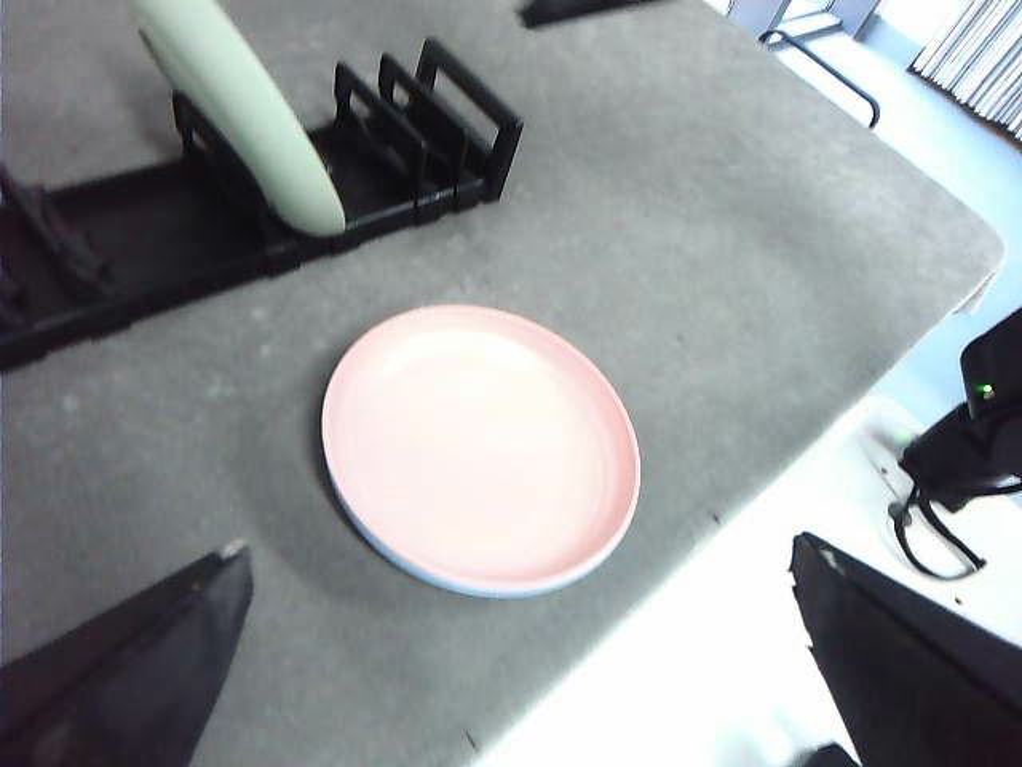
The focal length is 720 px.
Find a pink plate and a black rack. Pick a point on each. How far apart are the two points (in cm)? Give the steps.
Pink plate: pixel (481, 446), depth ~ 47.4 cm
Black rack: pixel (101, 254), depth ~ 47.5 cm
Gap in the image plane ~ 27.7 cm
Depth gap = 47.5 - 47.4 = 0.1 cm
Distance = sqrt(gap in the image plane**2 + depth gap**2) = sqrt(27.7**2 + 0.1**2) = 27.7 cm
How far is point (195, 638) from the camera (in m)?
0.105
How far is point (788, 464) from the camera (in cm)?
55.3
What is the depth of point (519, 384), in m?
0.513
